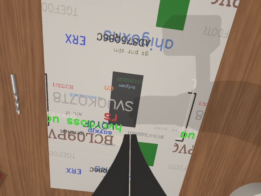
Find which of pixel 223,55 and pixel 183,142 lies farther from the camera. Reply in plain English.
I'd go with pixel 183,142.
Find which of pixel 55,61 and pixel 85,159 lies farther from the camera. Reply in plain English.
I'd go with pixel 85,159.
Find which of pixel 189,56 and pixel 184,191 lies farther from the camera. Reply in plain English.
I'd go with pixel 184,191.
How far away from the viewer does pixel 73,49 sit? Reply in plain English.
I'd estimate 15.7 cm.
